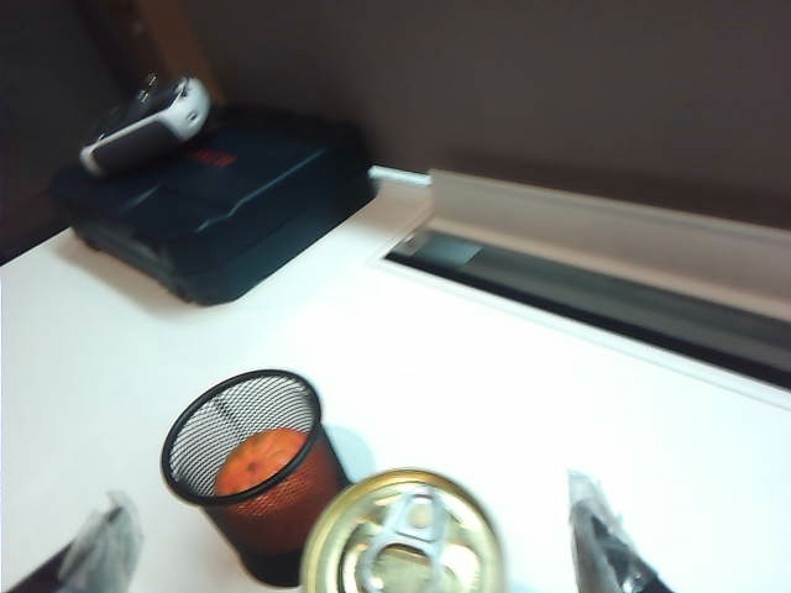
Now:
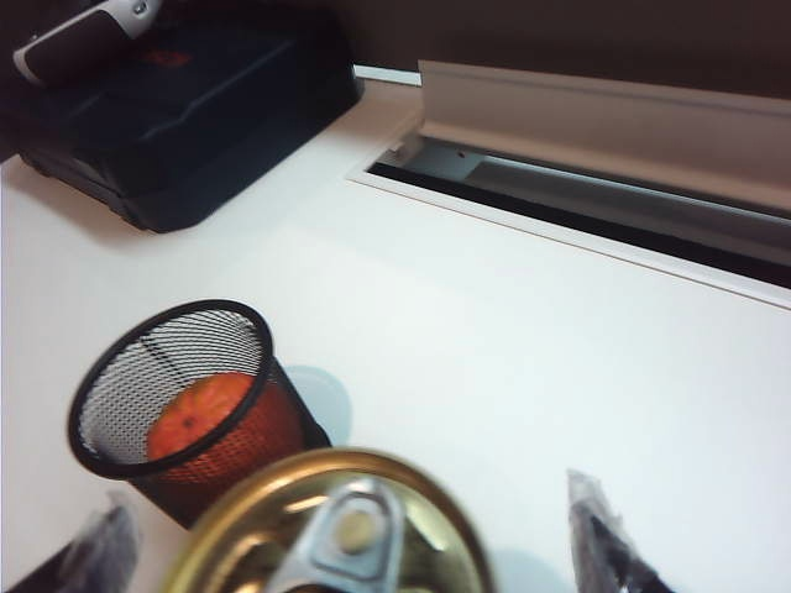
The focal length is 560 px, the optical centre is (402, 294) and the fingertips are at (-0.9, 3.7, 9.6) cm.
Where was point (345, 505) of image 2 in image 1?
[412, 501]
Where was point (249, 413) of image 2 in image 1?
[304, 460]
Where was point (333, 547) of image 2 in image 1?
[408, 524]
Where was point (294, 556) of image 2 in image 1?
[385, 528]
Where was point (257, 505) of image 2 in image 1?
[359, 500]
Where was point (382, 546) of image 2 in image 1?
[437, 523]
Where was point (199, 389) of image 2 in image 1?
[258, 441]
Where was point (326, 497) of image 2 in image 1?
[400, 496]
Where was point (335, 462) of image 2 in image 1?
[402, 477]
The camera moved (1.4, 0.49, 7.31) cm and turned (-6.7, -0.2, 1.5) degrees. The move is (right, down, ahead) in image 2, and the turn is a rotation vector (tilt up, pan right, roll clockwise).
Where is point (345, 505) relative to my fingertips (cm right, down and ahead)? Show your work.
In image 1: (412, 501)
Lens distortion: small
With the camera's turn undone = (412, 501) rotated by (6.7, 0.2, -1.5) degrees = (418, 429)
Parallax in y = 429 − 505 = -76 px
Pixels from centre = 429 − 294 = 135 px
Depth = (focal length × move down − pixels from centre × move ahead) / parallax = (560 × 0.49 − 135 × 7.31) / (-76) = (274.4 − 986.85) / (-76) = -712.45 / (-76) = 9.4 cm
Right of the camera = (x − centre x) × depth / focal length = (345 − 402) × 9.4 / 560 = -1.0 cm
Down from the camera = (y − centre y) × depth / focal length = (505 − 294) × 9.4 / 560 = 3.5 cm
From the fingertips = (right, down, depth) − fingertips = (-1.0, 3.5, 9.4) − (-0.9, 3.7, 9.6) = (-0.1, -0.2, -0.2) cm
If I closed now, would that point be between the fingertips? yes
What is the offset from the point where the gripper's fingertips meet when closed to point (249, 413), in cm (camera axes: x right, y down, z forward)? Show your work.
In image 1: (304, 460)
Lens distortion: small
With the camera's turn undone = (304, 460) rotated by (6.7, 0.2, -1.5) degrees = (312, 393)
Parallax in x = 312 − 249 = 63 px
Pixels from centre = 312 − 402 = -90 px
Depth = (focal length × move right − pixels from centre × move ahead) / parallax = (560 × 1.4 − (-90) × 7.31) / 63 = (784 − (-657.9)) / 63 = 1441.9 / 63 = 22.9 cm
Right of the camera = (x − centre x) × depth / focal length = (249 − 402) × 22.9 / 560 = -6.3 cm
Down from the camera = (y − centre y) × depth / focal length = (413 − 294) × 22.9 / 560 = 4.9 cm
From the fingertips = (right, down, depth) − fingertips = (-6.3, 4.9, 22.9) − (-0.9, 3.7, 9.6) = (-5.4, 1.2, 13.3) cm
If I closed now, would that point be between the fingertips? no
